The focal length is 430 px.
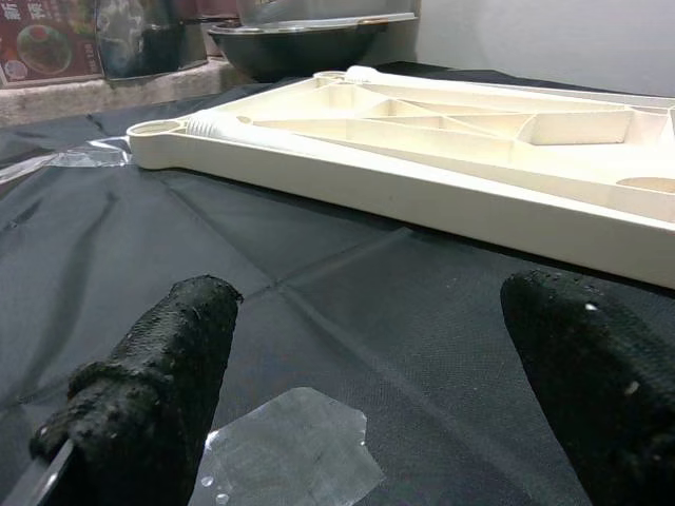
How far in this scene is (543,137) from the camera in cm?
44.1

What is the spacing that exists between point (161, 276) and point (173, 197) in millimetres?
125

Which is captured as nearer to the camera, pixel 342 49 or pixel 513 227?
pixel 513 227

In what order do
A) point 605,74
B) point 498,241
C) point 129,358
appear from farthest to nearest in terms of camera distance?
1. point 605,74
2. point 498,241
3. point 129,358

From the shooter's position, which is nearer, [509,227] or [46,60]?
[509,227]

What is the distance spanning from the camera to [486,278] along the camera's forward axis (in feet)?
0.840

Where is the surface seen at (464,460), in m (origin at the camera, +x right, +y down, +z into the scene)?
(0.045, 0.078, 0.157)

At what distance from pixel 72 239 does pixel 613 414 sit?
0.340 metres

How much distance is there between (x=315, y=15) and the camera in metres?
0.784

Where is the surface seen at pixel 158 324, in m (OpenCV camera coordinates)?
(-0.031, 0.013, 0.072)

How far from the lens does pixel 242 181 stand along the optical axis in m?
0.396

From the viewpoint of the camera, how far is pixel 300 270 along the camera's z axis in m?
0.269

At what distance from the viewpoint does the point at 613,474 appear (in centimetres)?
6.4

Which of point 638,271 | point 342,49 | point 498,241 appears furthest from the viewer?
point 342,49

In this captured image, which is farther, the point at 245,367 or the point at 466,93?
the point at 466,93

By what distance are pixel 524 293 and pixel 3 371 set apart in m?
0.229

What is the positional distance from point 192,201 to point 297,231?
0.354ft

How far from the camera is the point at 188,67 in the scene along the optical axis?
104.5 centimetres

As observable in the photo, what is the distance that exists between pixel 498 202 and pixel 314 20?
2.177ft

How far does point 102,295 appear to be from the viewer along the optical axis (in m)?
0.248

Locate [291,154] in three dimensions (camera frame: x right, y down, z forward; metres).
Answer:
(-0.041, -0.077, 0.348)

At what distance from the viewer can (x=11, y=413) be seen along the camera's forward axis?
0.178 m

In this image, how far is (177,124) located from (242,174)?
0.374 feet
